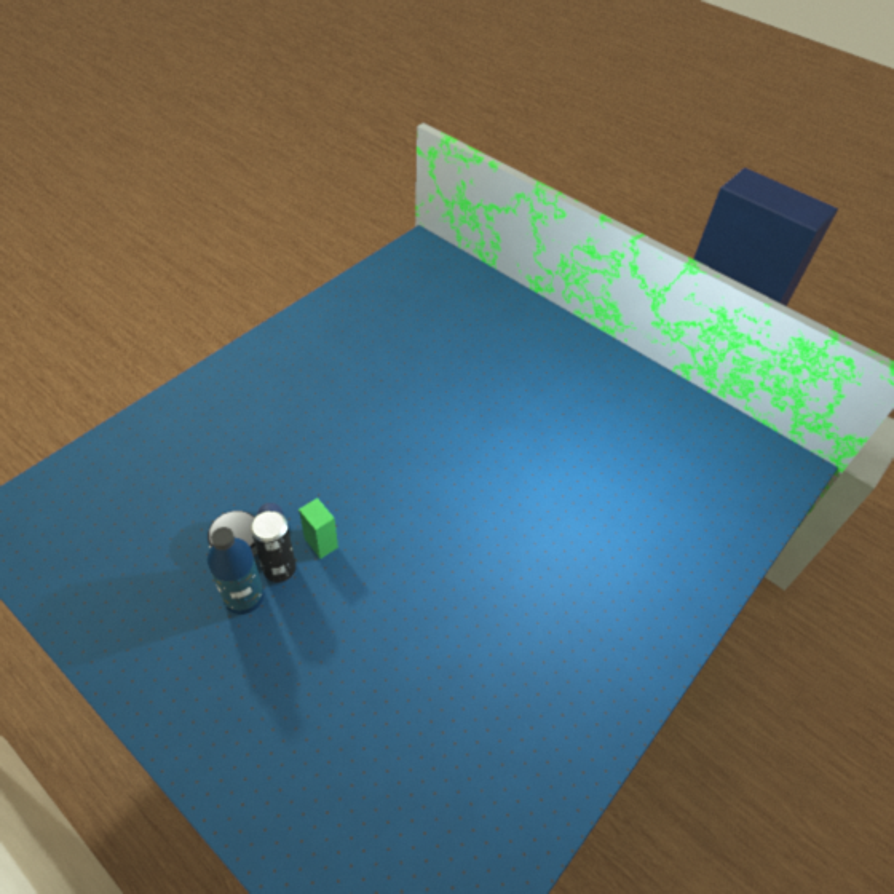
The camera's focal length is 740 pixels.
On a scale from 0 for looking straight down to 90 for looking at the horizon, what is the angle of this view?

38 degrees

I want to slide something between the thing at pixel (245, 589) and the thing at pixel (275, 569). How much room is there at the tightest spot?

1.2cm

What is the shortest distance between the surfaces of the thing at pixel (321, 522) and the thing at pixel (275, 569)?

3.5cm

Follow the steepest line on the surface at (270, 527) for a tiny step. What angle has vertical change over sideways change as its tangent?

1 degree

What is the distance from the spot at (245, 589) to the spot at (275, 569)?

6.4cm

